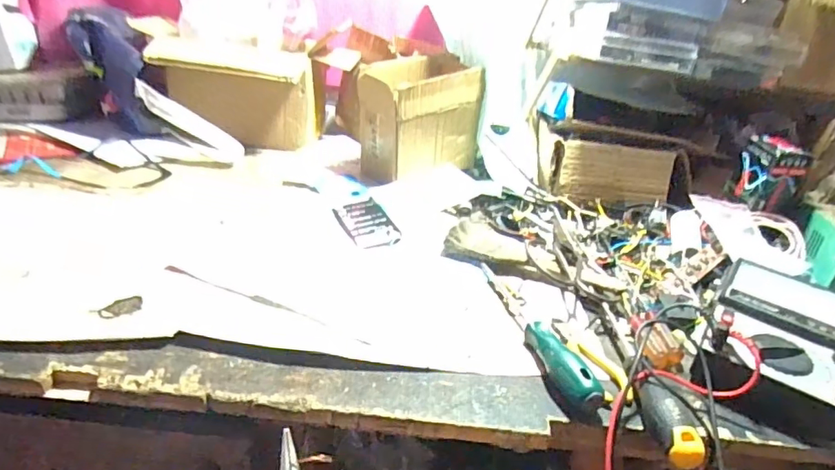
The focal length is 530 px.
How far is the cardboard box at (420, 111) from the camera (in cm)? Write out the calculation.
Edges: (420, 54), (420, 172)
Actual span ≈ 16.3 cm
Apparent span = 172 − 54 = 118 px
Distance from the camera = focal length × actual span ÷ apparent span = 530 × 16.3 ÷ 118 = 73.2 cm
